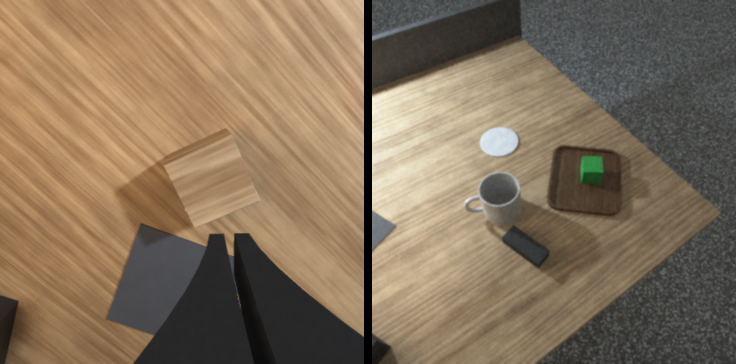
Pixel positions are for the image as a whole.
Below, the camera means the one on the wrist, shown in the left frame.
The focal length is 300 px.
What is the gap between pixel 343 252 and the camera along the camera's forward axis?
260mm

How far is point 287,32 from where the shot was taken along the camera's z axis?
0.720 feet

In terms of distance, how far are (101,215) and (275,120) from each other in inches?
6.45

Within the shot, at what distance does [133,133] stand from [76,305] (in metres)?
0.17

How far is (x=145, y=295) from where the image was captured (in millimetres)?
279

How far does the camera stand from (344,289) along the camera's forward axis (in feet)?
0.88

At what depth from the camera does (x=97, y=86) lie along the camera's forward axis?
0.776 ft

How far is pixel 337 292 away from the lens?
0.27 meters

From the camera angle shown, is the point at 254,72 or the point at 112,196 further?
the point at 112,196

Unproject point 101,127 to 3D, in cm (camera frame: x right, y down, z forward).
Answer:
(-6.5, -4.4, 24.4)

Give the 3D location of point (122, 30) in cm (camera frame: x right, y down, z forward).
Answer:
(-4.4, -11.2, 22.5)

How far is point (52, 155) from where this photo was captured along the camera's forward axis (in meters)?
0.25

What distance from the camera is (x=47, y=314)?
11.51 inches

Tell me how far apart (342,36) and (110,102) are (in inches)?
7.03

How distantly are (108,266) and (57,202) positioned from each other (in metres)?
0.07
